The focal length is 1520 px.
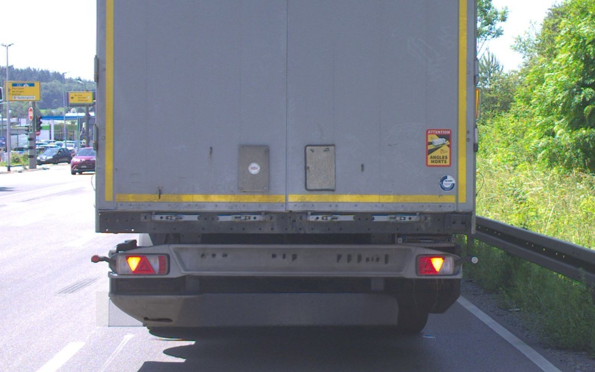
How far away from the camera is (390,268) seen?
33.8ft

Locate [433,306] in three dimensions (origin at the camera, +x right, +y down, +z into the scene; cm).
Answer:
(92, 80, 1021)

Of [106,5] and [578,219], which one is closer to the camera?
[106,5]

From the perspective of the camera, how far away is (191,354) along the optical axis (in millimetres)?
11767

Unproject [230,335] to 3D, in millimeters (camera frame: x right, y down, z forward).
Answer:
(-573, 1265, 12987)

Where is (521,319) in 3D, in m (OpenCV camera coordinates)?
(2.18, 1.29, 14.69)

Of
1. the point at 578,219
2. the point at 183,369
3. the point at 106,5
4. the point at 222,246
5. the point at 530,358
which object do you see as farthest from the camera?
the point at 578,219

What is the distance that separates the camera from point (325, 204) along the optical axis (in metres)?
10.1

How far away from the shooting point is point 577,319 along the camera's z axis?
12745mm

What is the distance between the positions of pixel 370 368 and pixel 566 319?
3068mm

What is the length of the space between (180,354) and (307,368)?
132 centimetres

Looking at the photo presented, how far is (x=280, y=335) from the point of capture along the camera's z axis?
13.0 metres

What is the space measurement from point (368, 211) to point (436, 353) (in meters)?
2.07

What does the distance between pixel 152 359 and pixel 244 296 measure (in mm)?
996

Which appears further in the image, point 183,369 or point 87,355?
point 87,355

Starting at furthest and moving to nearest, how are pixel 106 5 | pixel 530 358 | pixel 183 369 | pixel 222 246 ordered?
pixel 222 246
pixel 530 358
pixel 183 369
pixel 106 5

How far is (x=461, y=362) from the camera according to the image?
11066 mm

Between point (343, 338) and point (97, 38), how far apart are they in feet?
13.0

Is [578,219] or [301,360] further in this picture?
[578,219]

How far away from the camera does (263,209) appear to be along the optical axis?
33.1 ft

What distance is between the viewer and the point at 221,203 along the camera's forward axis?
10079mm

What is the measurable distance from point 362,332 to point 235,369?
241cm

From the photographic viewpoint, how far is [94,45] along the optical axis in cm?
995
